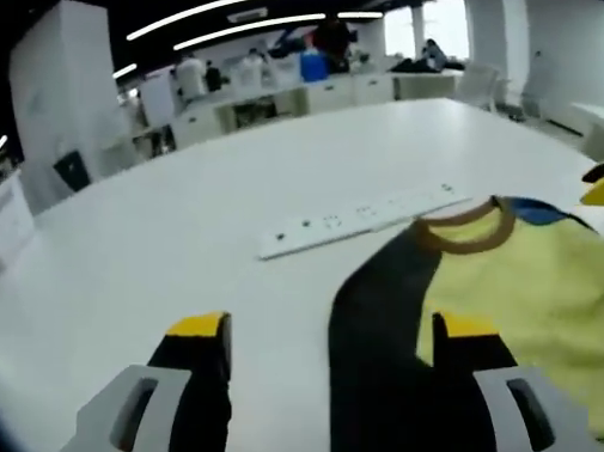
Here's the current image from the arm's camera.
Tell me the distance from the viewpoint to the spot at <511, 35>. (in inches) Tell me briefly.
Looking through the camera, the spot at <511, 35> is about 73.6 inches away.
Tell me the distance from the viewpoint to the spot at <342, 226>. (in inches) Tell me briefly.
Looking through the camera, the spot at <342, 226> is about 11.1 inches away.
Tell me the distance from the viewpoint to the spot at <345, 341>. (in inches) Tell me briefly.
Looking through the camera, the spot at <345, 341> is about 6.5 inches away.
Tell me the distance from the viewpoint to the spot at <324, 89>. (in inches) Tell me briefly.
Looking through the camera, the spot at <324, 89> is about 72.4 inches away.
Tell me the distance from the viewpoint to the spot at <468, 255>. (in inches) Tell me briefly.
Looking through the camera, the spot at <468, 255> is about 7.9 inches away.
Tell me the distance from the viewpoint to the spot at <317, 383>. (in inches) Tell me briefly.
Looking through the camera, the spot at <317, 383> is about 5.9 inches away.
